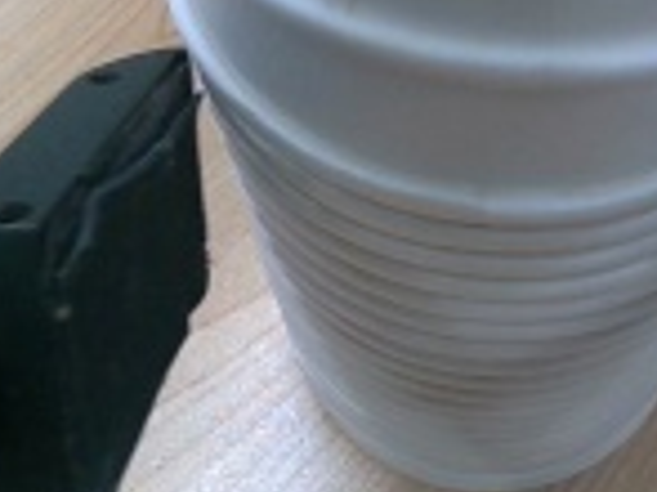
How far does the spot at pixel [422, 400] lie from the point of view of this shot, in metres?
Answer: 0.123 m
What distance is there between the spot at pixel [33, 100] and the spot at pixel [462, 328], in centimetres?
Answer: 15.0 cm
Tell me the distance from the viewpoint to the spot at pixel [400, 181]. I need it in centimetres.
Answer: 7.5 cm
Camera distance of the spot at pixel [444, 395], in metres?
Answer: 0.117 m
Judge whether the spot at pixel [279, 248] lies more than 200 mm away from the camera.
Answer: no
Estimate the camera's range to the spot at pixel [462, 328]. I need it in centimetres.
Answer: 9.5 cm
